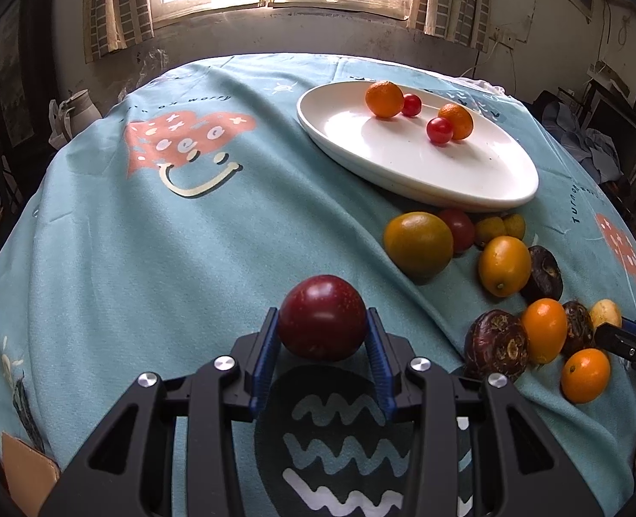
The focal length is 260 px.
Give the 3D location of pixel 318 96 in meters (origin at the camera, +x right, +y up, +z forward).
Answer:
(0.000, 0.176, 0.249)

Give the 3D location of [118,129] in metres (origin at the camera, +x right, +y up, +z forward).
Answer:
(-0.242, 0.151, 0.221)

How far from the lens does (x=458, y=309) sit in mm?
138

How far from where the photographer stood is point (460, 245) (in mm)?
153

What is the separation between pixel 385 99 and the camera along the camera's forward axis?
24.9 cm

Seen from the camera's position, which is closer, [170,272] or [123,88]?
[170,272]

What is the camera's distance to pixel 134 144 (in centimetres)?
19.4

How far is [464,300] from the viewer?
0.465 feet

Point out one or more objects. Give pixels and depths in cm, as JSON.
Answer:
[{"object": "dark red plum", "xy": [321, 316], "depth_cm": 10.0}, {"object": "teal cloth", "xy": [158, 248], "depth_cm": 14.4}]

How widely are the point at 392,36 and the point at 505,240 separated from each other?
107.7cm

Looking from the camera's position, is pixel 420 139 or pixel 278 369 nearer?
pixel 278 369

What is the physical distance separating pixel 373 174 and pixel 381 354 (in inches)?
4.58

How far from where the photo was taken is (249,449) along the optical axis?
0.091 metres

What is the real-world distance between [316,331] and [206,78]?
459 millimetres

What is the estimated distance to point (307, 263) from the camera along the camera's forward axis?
15.1 centimetres

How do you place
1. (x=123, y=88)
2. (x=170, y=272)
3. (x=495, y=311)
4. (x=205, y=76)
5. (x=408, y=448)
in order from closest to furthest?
(x=408, y=448)
(x=495, y=311)
(x=170, y=272)
(x=205, y=76)
(x=123, y=88)

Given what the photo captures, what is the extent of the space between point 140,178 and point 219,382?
0.614ft

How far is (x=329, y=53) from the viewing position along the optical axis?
81.4 centimetres
